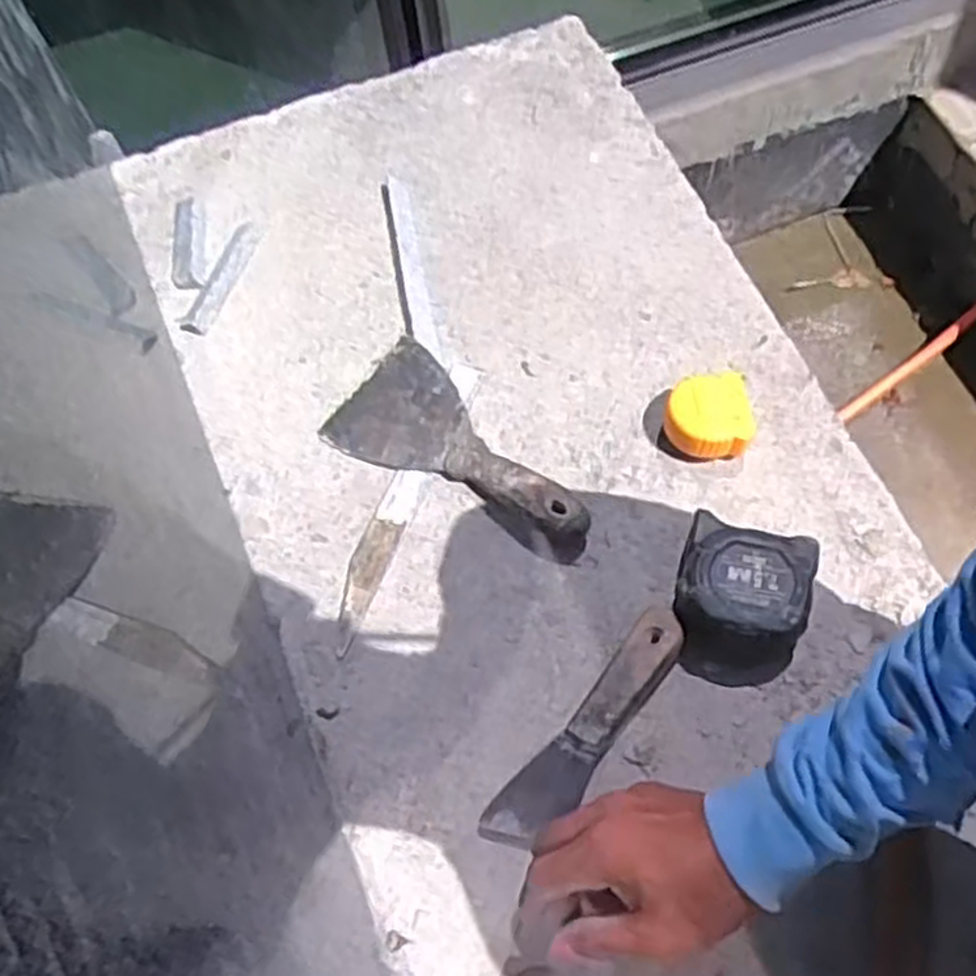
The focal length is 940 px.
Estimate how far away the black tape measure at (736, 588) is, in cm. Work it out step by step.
Edge pixels: (759, 531), (719, 686)
Real span parallel to the image plane ≈ 10.3 cm
Apparent span = √((759 − 719)² + (686 − 531)²) = 160 px
Distance from the camera = focal length × real span ÷ apparent span = 940 × 10.3 ÷ 160 = 60.5 cm
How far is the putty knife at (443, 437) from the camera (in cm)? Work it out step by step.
Edge pixels: (381, 358), (577, 539)
Real span parallel to the image plane ≈ 18.4 cm
Apparent span = √((577 − 381)² + (539 − 358)²) = 267 px
Distance from the camera = focal length × real span ÷ apparent span = 940 × 18.4 ÷ 267 = 64.8 cm
